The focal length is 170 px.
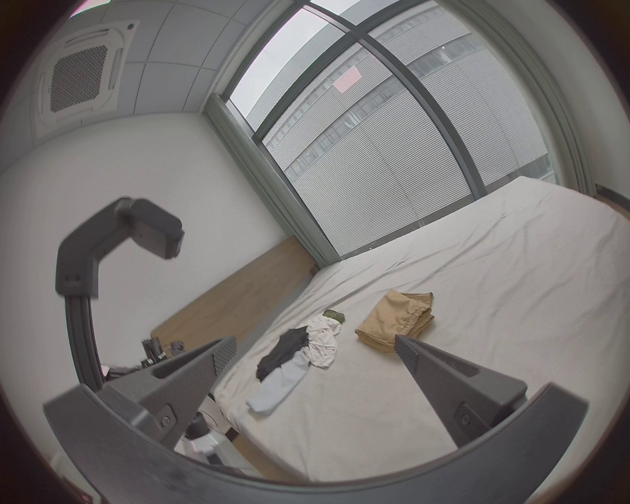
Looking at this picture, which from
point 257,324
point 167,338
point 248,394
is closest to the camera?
point 248,394

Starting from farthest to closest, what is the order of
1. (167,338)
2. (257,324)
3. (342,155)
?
1. (342,155)
2. (257,324)
3. (167,338)

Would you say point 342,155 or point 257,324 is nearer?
point 257,324

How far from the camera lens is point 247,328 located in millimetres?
1062

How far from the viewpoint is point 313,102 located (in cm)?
119.9

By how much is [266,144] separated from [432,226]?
176.5cm

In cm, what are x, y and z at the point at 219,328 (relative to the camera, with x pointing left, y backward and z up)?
(60.4, -94.5, -48.1)

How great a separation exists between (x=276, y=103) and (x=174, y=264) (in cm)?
167.5

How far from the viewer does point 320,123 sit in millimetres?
1275

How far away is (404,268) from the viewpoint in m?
0.816

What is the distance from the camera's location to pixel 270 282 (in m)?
1.347

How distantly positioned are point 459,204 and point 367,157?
823mm

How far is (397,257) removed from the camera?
979 millimetres

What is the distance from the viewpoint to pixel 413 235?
1090 millimetres

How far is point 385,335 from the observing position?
46.0cm

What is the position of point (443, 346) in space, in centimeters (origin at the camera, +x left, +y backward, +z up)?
(-34.2, -34.7, -24.6)

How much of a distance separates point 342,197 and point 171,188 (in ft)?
4.864

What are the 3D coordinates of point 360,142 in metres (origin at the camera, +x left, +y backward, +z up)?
(-0.381, -1.214, 0.908)

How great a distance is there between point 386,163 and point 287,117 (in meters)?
1.044

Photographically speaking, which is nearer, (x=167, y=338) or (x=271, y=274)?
(x=167, y=338)

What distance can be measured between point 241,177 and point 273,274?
110.0cm

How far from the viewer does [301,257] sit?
5.587 feet
